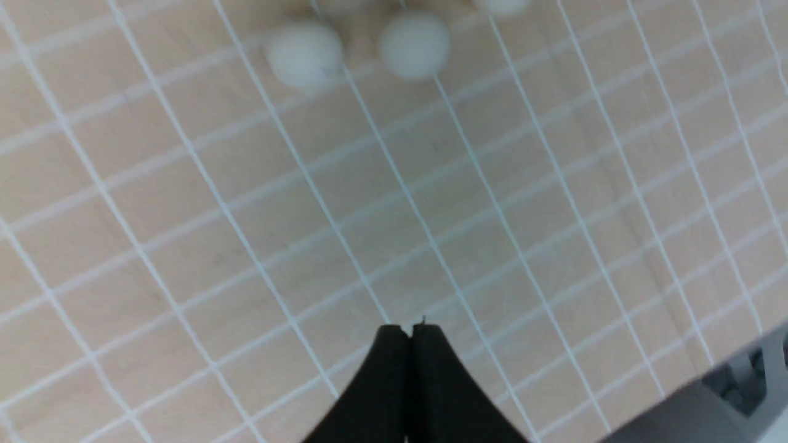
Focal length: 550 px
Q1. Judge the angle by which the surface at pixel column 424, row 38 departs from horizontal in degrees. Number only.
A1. 27

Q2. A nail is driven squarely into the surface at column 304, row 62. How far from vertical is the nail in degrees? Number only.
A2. 23

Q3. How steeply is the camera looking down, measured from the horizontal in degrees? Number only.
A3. 73

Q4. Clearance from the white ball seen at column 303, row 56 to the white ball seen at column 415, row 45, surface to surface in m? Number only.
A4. 0.024

